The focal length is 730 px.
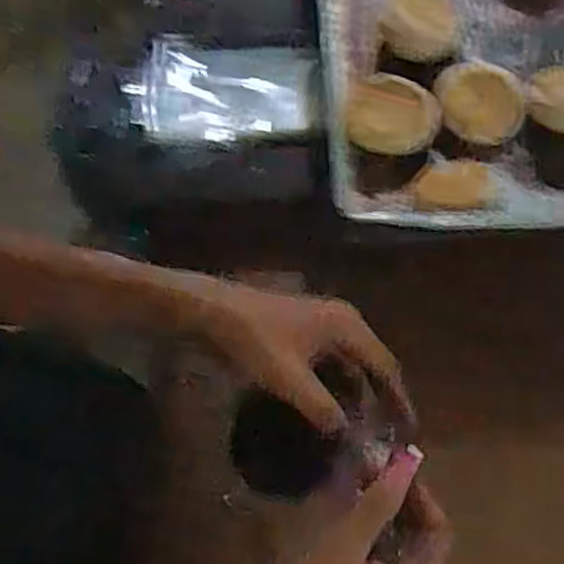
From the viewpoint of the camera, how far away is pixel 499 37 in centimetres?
75.2

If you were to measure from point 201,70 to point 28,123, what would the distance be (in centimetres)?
17.2

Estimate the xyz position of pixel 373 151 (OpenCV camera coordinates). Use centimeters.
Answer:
(8.7, -12.2, 68.8)

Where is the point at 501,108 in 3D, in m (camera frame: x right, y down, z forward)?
(0.208, -0.163, 0.681)

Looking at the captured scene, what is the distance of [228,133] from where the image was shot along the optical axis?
72.0cm

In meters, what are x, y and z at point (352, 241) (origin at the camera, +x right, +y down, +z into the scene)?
(0.067, -0.037, 0.685)

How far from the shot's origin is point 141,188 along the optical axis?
0.719m

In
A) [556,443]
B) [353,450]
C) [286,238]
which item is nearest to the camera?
[353,450]

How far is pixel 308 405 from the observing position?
47.2 centimetres

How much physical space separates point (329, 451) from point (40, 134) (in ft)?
1.430

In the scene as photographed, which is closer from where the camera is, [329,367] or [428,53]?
[329,367]

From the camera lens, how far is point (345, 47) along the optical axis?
728 mm

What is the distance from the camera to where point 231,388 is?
47.7 cm

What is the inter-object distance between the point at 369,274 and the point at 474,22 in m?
0.300

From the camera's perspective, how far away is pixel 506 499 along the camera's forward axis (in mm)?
610

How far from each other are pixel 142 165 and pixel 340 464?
0.381 meters

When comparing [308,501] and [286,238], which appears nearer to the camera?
[308,501]

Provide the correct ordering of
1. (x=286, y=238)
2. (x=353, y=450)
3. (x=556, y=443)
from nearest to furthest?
(x=353, y=450), (x=556, y=443), (x=286, y=238)

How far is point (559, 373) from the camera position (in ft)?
2.147

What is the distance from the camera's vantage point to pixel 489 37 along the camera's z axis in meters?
0.754

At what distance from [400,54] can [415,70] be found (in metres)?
0.031

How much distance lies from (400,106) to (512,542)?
0.406 m

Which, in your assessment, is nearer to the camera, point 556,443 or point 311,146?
point 556,443
